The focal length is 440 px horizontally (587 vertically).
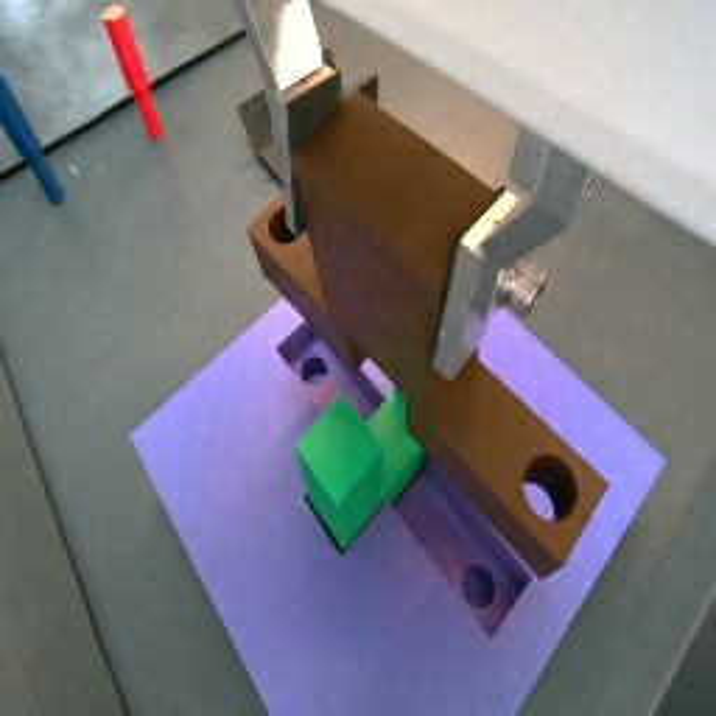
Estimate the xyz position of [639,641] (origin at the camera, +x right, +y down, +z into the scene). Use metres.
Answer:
(0.174, 0.127, 0.261)

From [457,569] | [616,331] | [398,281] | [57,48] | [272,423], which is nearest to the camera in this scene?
[398,281]

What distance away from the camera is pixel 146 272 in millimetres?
405

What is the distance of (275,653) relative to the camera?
0.220 meters

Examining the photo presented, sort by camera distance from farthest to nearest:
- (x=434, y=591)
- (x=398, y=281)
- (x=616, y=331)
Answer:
(x=616, y=331)
(x=434, y=591)
(x=398, y=281)

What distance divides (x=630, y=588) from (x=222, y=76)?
565 millimetres

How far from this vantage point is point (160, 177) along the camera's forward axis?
0.462 meters

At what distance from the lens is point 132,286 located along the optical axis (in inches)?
15.71

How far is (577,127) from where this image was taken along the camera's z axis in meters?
0.063

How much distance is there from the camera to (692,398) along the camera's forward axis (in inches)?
12.86

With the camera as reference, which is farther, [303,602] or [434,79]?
[434,79]

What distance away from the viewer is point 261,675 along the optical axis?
0.216m

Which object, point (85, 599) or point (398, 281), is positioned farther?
point (85, 599)

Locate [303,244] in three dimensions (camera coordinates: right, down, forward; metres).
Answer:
(-0.024, -0.045, 0.228)

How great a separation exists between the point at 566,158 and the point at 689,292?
37.2 cm

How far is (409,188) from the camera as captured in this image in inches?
5.33

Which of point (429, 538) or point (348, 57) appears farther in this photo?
point (348, 57)

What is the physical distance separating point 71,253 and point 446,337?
42.2 centimetres

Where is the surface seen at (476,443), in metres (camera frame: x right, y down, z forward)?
(0.052, 0.025, 0.179)

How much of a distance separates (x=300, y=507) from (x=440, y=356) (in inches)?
5.53

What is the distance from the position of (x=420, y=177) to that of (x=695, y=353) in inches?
12.88

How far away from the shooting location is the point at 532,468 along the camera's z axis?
0.609ft

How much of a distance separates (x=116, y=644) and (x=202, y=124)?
40.5 centimetres
